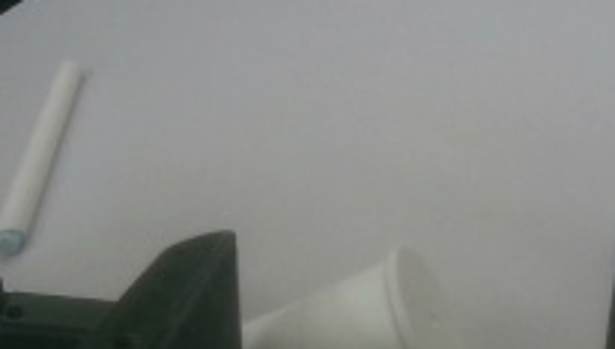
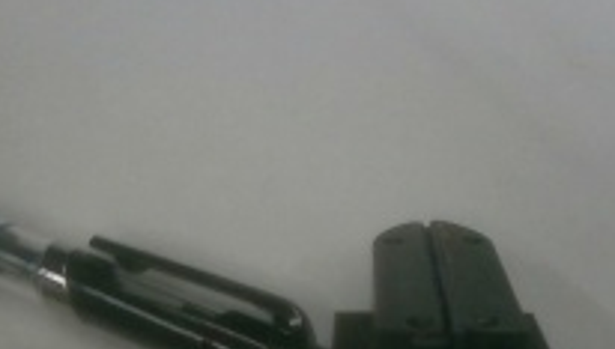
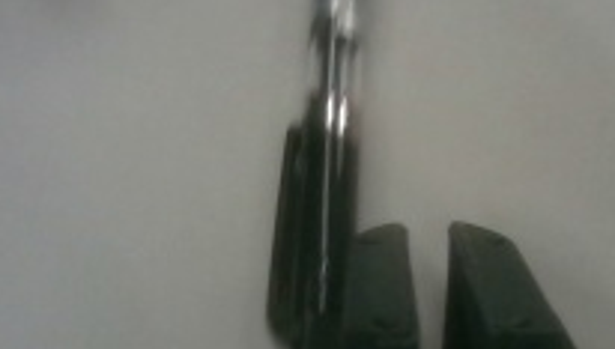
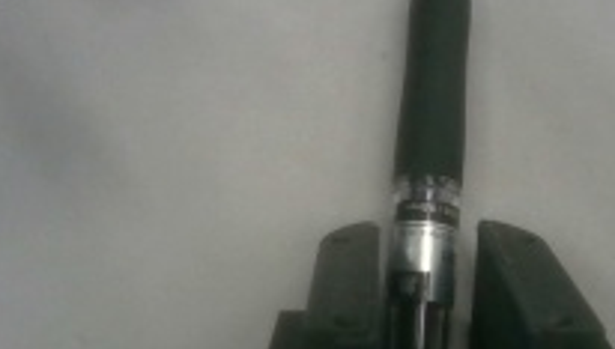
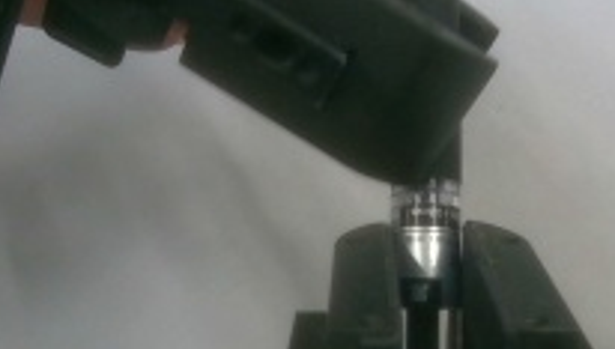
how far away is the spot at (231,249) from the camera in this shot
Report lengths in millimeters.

187 millimeters

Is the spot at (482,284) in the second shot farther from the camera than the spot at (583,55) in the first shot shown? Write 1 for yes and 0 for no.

0

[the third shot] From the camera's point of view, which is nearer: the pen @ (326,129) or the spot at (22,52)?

the pen @ (326,129)

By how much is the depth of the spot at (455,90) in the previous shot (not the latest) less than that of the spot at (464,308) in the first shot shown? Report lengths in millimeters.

91 millimeters

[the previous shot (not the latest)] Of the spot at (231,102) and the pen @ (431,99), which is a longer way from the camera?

the spot at (231,102)

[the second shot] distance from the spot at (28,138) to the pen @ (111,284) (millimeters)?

47 millimeters

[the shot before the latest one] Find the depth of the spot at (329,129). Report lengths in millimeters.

123 millimeters

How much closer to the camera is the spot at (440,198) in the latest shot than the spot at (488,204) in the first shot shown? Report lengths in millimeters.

123 millimeters

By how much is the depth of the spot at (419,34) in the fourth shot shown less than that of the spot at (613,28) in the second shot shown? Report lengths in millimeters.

37 millimeters

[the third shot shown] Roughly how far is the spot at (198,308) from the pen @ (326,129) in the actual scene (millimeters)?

44 millimeters

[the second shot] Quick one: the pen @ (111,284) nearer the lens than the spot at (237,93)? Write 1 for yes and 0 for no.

1

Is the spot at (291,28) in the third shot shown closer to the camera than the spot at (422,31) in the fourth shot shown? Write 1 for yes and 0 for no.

0

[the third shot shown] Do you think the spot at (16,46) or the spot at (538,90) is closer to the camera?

the spot at (538,90)

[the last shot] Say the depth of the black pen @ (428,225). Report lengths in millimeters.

90 millimeters

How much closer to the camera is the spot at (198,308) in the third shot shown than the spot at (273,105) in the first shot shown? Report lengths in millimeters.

177 millimeters

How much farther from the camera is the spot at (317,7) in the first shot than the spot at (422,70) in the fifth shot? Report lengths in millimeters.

289 millimeters

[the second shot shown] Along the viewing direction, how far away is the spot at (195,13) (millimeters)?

155 millimeters

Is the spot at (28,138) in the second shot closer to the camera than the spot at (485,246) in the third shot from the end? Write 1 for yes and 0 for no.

0

